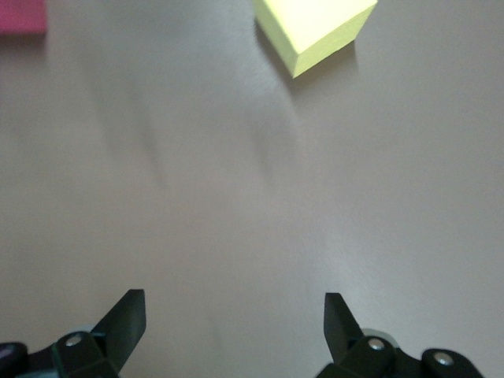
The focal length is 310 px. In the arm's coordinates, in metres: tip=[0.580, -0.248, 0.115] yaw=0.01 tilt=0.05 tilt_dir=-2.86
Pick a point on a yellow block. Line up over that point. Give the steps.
Yellow block: at (305, 29)
Going straight down, the gripper lands at: (249, 246)
Offset right in the image ≈ 0.044 m
Offset up in the image ≈ 0.165 m
Image right, in the arm's axes = (cos(yaw), sin(yaw)) = (cos(0.01), sin(0.01)) = (1.000, 0.010)
Image up, in the arm's axes = (-sin(yaw), cos(yaw)) = (-0.010, 1.000)
Move = offset right × image right + offset up × image up = 0.044 × (1.000, 0.010) + 0.165 × (-0.010, 1.000) = (0.042, 0.165) m
Target = tip + move = (0.580, -0.248) + (0.042, 0.165) = (0.622, -0.083) m
Distance to move = √(0.042² + 0.165²) = 0.170 m
Lined up before moving (within 0.02 m)? 0.170 ≥ 0.02, so no
